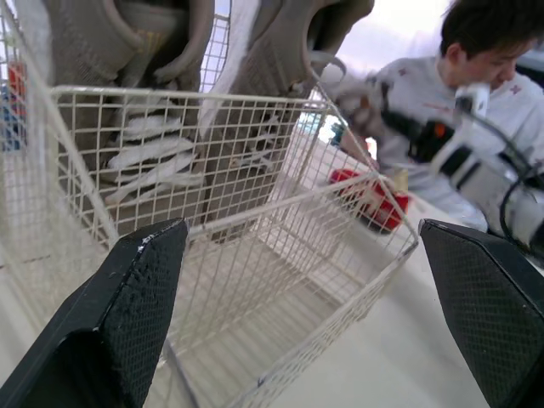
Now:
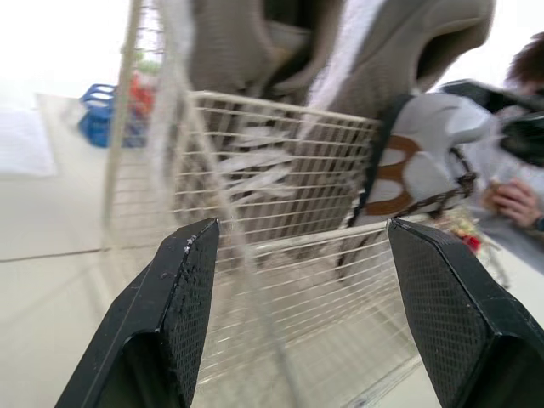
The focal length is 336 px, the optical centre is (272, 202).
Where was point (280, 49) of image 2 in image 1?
[149, 33]
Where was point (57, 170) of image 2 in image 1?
out of view
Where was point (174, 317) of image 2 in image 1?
on the gripper
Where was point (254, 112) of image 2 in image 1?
[136, 103]
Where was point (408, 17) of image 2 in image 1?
out of view
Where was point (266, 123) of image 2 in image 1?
[154, 113]
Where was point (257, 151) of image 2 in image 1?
[151, 143]
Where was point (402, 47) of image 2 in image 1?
[292, 21]
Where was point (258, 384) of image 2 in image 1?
[190, 373]
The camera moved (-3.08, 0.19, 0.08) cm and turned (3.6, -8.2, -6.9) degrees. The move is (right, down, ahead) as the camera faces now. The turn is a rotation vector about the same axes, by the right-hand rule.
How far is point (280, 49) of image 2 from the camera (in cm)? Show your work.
Same point in image 1: (149, 33)
Lens distortion: small
Without the rotation = (149, 33) rotated by (-3.6, 8.2, 6.9) degrees = (222, 54)
Parallax in x = 222 - 280 = -58 px
Pixels from centre = 222 - 272 = -50 px
Depth = (focal length × move right - pixels from centre × move ahead) / parallax = (336 × (-3.08) - (-50) × 0.08) / (-58) = (-1034.88 - (-4)) / (-58) = -1030.88 / (-58) = 17.8 cm
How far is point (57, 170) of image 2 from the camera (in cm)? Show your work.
Same point in image 1: out of view, so can't triangulate
Depth by eye ≈ 36.8 cm
